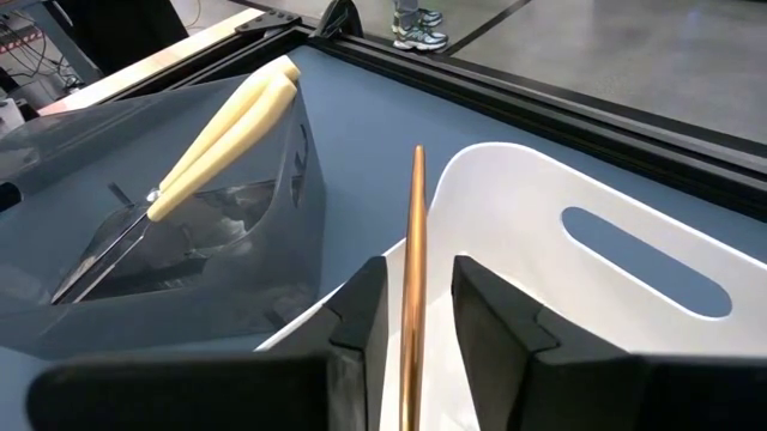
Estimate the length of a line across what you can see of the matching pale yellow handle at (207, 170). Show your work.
Real size ≈ 10.7 cm
Endpoints: (161, 220), (290, 82)
Size in the image = √((290 - 161)² + (220 - 82)²) = 189 px
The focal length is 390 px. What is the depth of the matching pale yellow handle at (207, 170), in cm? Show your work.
Depth = focal length · real size / size in the image = 390 · 10.7 / 189 = 22.1 cm
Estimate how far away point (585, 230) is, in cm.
21.7
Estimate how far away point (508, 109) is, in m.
0.29
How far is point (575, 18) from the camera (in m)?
2.03
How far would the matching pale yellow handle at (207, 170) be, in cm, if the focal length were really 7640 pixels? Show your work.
Depth = focal length · real size / size in the image = 7640 · 10.7 / 189 = 432.5 cm
